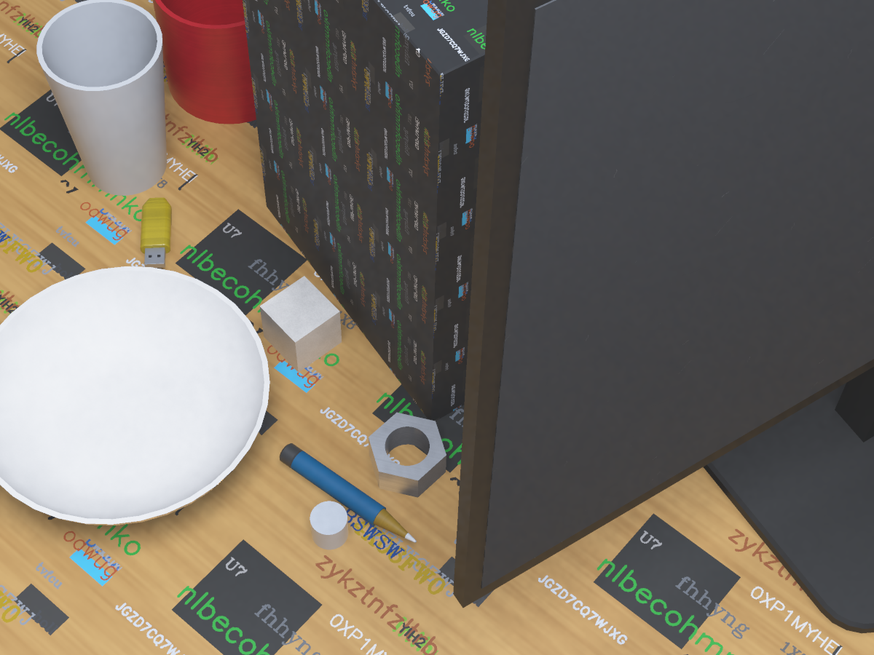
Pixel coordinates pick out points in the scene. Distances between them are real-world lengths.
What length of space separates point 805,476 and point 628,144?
459 mm

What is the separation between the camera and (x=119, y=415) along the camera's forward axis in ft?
3.06

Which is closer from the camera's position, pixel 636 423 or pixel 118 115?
pixel 636 423

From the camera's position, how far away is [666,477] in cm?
74.7

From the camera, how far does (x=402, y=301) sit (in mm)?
876

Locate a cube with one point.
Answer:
[301,324]

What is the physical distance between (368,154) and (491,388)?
0.875 ft

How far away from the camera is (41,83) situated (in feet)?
3.51

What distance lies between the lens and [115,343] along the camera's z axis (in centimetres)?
95.3

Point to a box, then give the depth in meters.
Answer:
(379, 167), 0.808 meters

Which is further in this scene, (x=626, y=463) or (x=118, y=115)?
(x=118, y=115)

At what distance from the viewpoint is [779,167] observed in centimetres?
57.0

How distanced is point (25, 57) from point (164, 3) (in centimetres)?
11.3

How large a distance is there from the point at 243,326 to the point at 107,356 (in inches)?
3.44

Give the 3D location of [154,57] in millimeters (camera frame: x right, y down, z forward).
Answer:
(-161, -154, 939)

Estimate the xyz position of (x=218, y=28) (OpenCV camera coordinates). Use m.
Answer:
(-0.131, -0.178, 0.981)

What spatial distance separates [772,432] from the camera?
926 millimetres

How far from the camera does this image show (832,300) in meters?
0.70

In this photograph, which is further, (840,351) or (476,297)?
(840,351)
